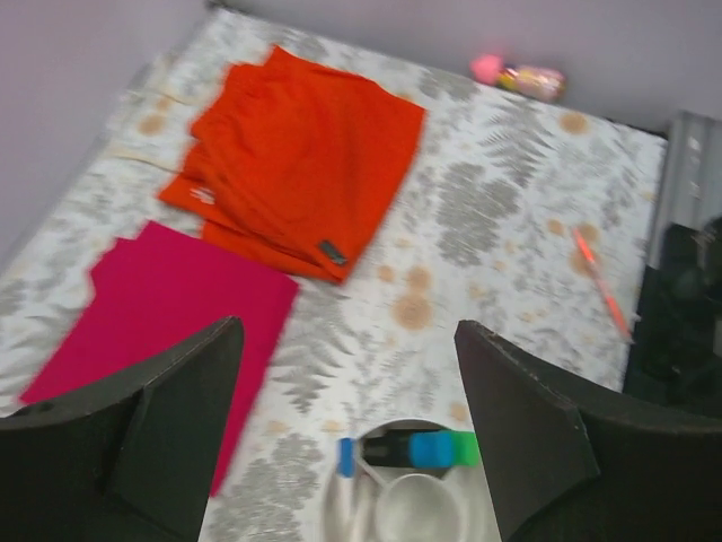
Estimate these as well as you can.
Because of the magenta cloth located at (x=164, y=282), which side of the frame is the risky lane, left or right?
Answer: Left
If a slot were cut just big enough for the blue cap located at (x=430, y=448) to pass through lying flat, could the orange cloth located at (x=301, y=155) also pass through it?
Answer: No
